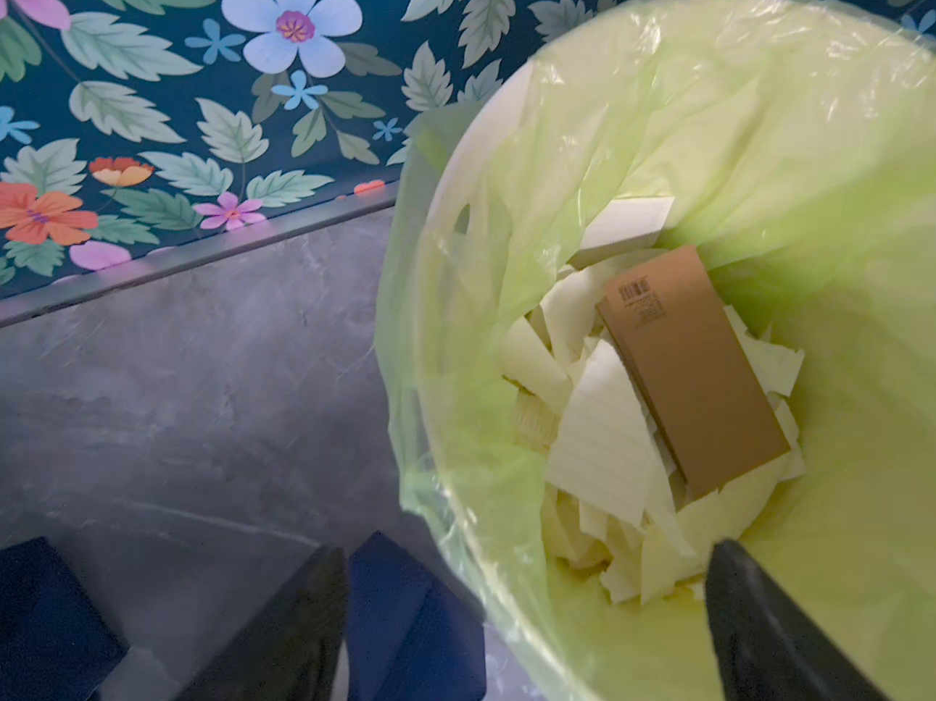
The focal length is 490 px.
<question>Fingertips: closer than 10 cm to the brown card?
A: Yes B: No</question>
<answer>B</answer>
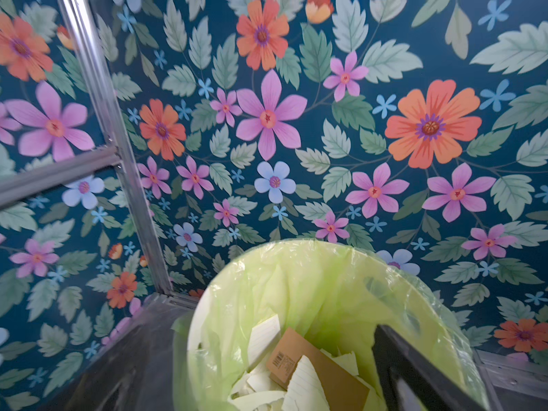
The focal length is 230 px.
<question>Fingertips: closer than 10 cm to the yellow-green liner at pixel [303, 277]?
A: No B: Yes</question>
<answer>A</answer>
